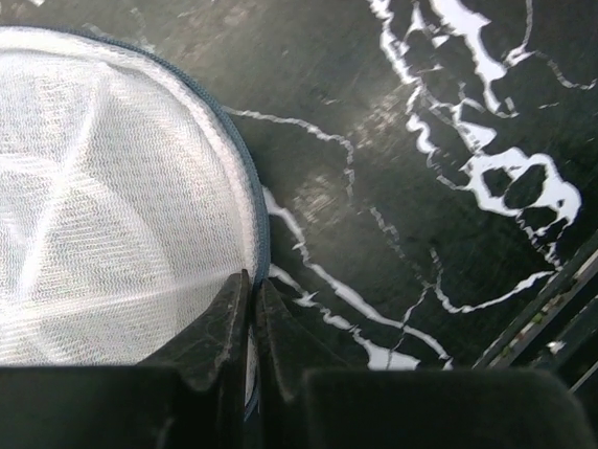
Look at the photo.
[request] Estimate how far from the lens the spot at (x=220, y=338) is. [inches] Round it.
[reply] 4 in
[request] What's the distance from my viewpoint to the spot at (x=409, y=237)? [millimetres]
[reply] 155 mm
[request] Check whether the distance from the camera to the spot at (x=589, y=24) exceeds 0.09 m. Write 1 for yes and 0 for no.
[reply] 1
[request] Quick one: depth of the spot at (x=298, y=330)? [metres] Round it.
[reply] 0.10 m
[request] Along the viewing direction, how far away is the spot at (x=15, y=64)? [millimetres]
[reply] 119 mm
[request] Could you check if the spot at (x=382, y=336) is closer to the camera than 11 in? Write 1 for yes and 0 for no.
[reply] 1
